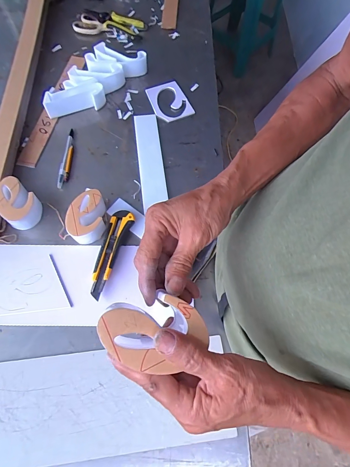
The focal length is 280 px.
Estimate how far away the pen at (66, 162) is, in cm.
57.5
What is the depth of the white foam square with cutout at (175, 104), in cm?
64.6
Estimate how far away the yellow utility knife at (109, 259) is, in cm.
48.8
